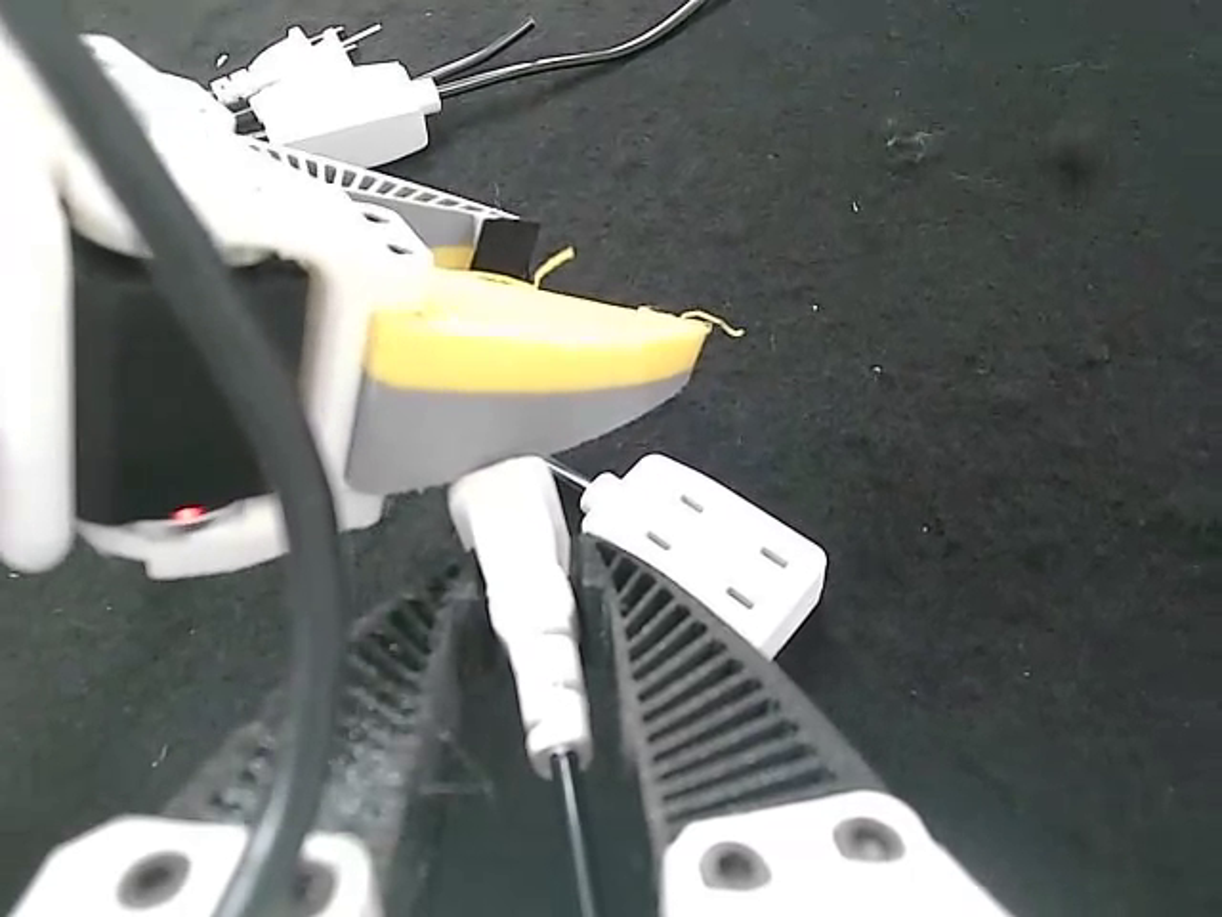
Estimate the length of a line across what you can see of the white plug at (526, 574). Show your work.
Actual size ≈ 4.1 cm
Edges: (492, 467), (587, 759)
Size in pixels = sqrt((587 - 492)^2 + (759 - 467)^2) = 307 px
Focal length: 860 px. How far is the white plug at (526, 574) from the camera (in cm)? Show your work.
Depth = focal length * actual size / size in pixels = 860 * 4.1 / 307 = 11.5 cm
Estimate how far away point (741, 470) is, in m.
0.214
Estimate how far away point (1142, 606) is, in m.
0.186
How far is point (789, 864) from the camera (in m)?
0.074
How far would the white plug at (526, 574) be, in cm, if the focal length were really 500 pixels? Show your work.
Depth = focal length * actual size / size in pixels = 500 * 4.1 / 307 = 6.7 cm
